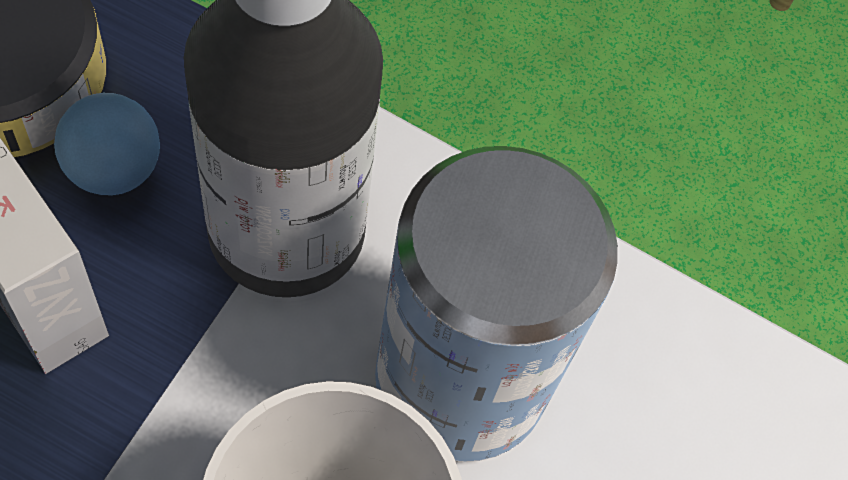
Check which of the ball at (107, 144) and the can at (492, 293) is farther from the camera. Reply in plain English.

The ball is more distant.

How much distance separates the camera from the spot at (338, 241)? Reply in plain English.

Estimated at 44.7 cm.

Give me the depth of the spot at (377, 310). Reply in plain English.

That's 47.6 cm.

